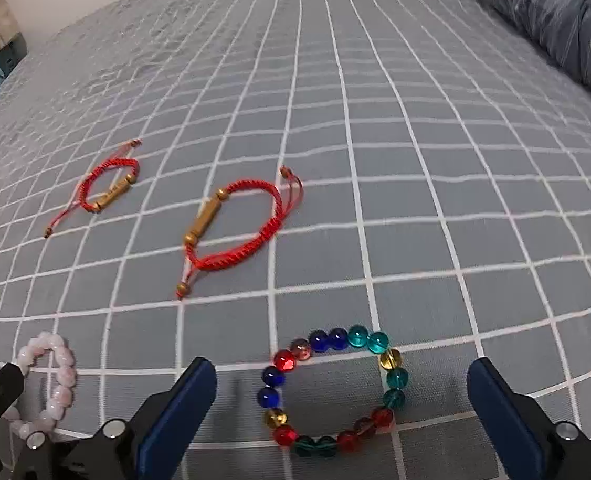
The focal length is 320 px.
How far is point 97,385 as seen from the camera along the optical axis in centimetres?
14.2

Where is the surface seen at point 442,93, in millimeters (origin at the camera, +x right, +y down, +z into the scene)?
(139, -151, 276)

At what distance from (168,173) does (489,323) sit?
0.24 meters

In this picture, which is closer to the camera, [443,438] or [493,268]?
[443,438]

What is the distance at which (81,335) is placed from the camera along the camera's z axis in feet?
0.53

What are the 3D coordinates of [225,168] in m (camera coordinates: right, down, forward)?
(-0.051, -0.052, 0.228)

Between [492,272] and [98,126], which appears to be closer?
[492,272]

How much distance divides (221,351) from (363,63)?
33.5 centimetres

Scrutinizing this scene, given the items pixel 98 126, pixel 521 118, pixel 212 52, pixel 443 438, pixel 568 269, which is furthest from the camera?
pixel 212 52

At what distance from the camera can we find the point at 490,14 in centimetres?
48.5

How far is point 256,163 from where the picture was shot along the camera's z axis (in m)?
0.23

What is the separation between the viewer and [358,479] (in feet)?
0.35

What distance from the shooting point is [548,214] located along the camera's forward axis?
0.17 meters

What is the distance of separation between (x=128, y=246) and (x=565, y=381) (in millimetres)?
271

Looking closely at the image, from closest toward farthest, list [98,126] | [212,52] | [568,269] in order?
[568,269] → [98,126] → [212,52]

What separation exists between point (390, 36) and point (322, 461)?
49.5 centimetres

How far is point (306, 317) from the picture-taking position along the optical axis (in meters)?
0.15

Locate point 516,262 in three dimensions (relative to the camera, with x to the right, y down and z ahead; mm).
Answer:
(127, 10, 155)

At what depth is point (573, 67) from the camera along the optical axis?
0.32 meters

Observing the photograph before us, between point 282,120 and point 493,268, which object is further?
point 282,120

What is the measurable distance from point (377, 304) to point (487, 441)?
88 mm

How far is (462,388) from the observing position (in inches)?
4.84

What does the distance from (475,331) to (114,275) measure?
21.1cm
